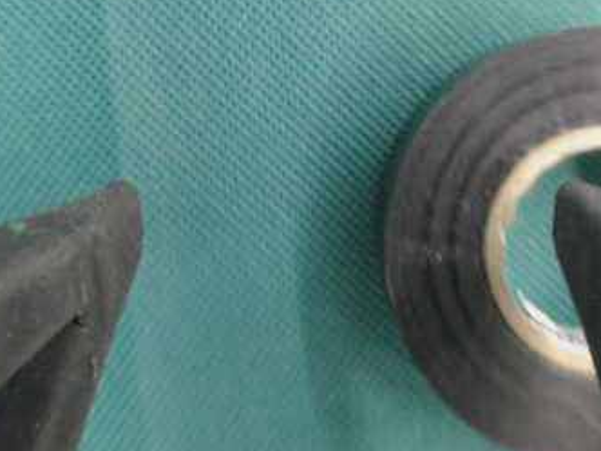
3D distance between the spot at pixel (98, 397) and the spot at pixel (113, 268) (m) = 0.043
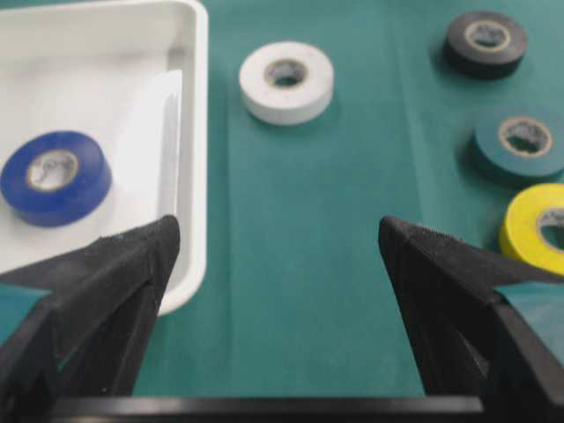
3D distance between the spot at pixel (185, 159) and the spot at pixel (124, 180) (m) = 0.049
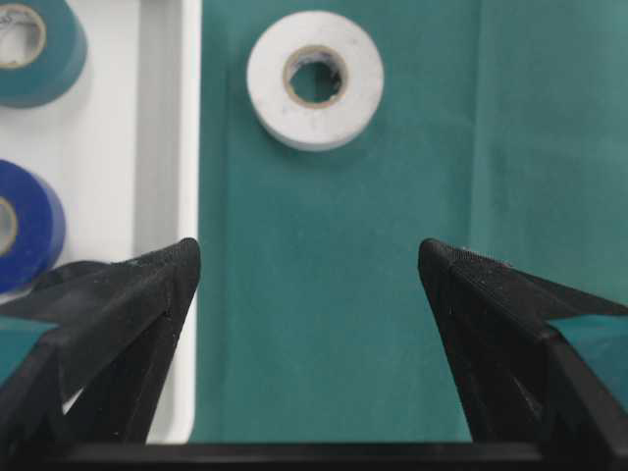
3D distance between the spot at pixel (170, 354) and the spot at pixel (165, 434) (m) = 0.175
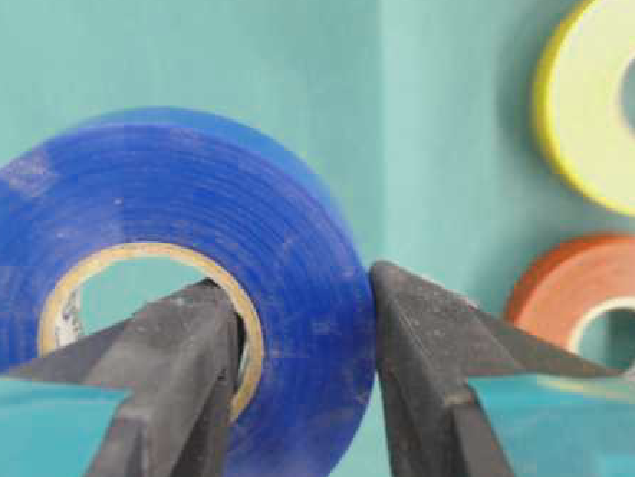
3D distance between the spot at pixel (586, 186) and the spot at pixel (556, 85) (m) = 0.034
